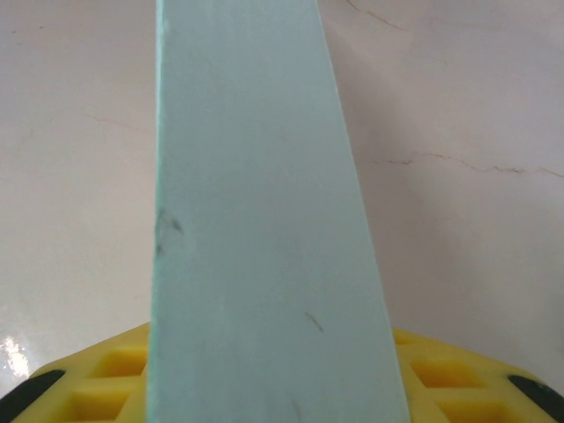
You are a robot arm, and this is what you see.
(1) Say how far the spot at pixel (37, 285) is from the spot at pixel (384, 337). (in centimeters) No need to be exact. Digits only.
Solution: 16
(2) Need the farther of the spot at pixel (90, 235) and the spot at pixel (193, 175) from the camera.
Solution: spot at pixel (90, 235)
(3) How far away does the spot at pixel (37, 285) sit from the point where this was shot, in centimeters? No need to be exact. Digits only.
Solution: 16
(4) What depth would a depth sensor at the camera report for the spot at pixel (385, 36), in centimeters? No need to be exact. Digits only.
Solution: 23
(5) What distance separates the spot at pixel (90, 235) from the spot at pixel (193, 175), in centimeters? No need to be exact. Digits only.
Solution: 13
